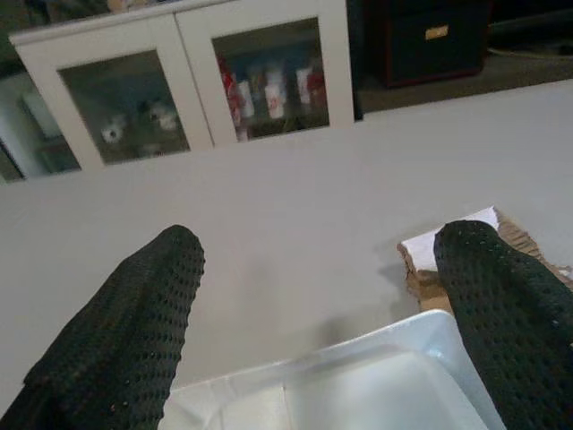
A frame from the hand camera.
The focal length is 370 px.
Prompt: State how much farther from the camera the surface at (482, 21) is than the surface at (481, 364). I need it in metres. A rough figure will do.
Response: That's about 0.74 m.

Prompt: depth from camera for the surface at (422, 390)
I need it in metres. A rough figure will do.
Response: Roughly 0.19 m.

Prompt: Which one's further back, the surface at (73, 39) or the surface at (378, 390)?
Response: The surface at (73, 39) is the farther one.

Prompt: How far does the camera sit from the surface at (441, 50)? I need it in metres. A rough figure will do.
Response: Depth: 0.86 m.

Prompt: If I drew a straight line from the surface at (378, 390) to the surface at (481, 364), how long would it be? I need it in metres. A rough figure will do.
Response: Roughly 0.13 m in a straight line.

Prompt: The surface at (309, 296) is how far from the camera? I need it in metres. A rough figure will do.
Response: I'd say 0.26 m.

